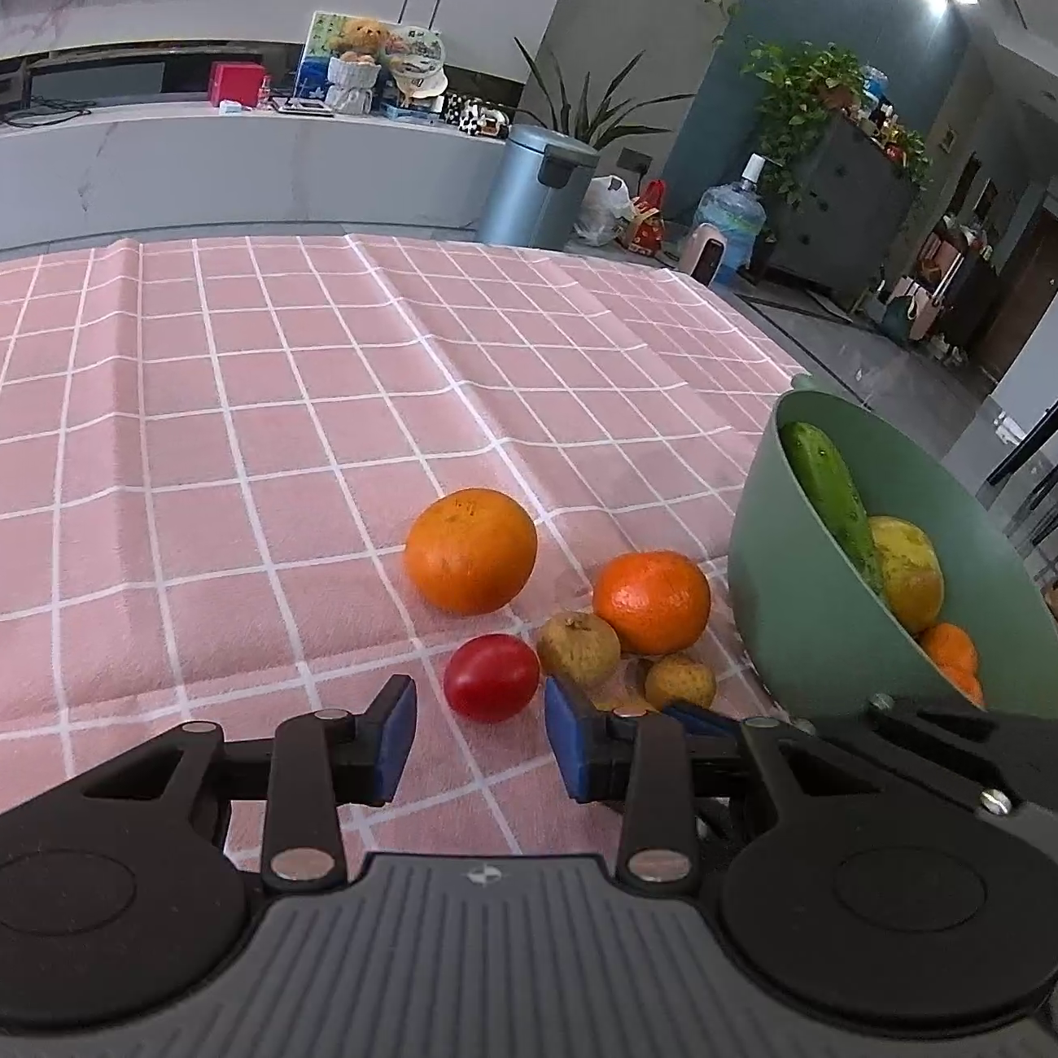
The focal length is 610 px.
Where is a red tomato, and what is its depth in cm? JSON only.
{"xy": [491, 677], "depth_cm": 17.6}
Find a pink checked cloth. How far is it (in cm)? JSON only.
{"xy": [154, 487], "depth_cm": 20.8}
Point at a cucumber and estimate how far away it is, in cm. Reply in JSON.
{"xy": [830, 496], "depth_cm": 22.6}
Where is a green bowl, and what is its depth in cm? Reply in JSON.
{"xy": [806, 618], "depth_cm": 18.5}
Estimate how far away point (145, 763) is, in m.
0.083
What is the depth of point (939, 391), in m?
2.616
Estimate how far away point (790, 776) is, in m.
0.080
